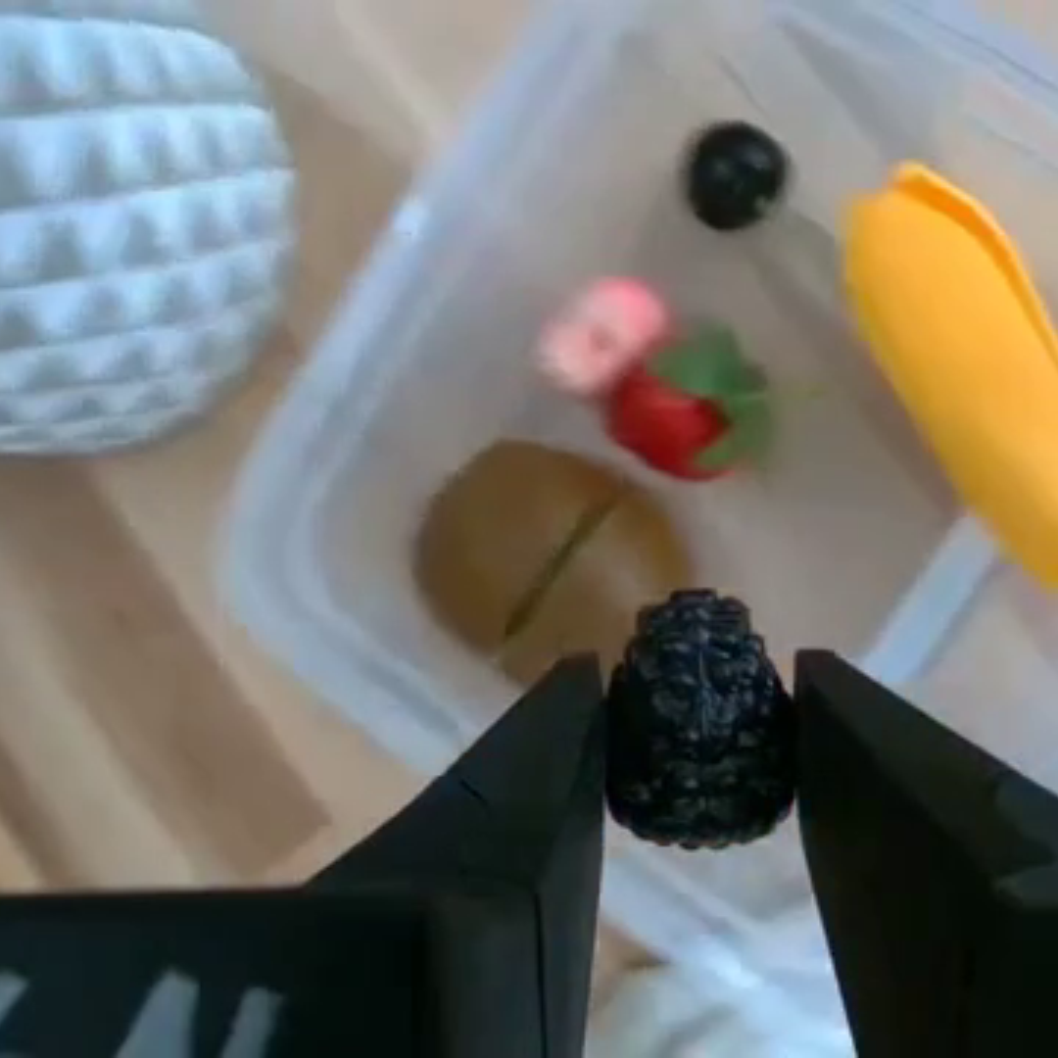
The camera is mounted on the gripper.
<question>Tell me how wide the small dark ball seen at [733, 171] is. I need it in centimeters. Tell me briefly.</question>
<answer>The small dark ball seen at [733, 171]: about 2.3 centimeters.</answer>
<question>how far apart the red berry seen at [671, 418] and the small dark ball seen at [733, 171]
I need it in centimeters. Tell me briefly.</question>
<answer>approx 5.9 centimeters</answer>
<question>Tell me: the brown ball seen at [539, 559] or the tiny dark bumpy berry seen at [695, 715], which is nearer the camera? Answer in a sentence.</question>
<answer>The tiny dark bumpy berry is nearer.</answer>
